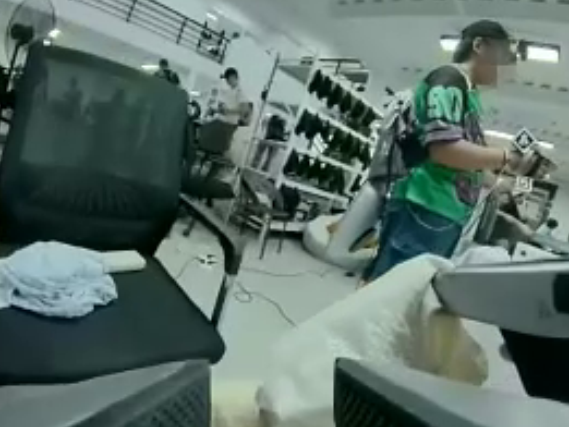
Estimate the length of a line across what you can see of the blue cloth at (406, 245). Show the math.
Real span ≈ 25.0 cm
Opposite edges: (379, 237), (444, 256)
Span in the image = √((444 − 379)² + (256 − 237)²) = 68 px
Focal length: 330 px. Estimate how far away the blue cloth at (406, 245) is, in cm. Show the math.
Depth = focal length × real span / span in the image = 330 × 25.0 / 68 = 121.3 cm
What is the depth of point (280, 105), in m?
3.501
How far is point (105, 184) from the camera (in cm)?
82.6
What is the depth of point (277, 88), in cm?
352.5
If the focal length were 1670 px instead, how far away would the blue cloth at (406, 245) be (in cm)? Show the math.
Depth = focal length × real span / span in the image = 1670 × 25.0 / 68 = 614.0 cm
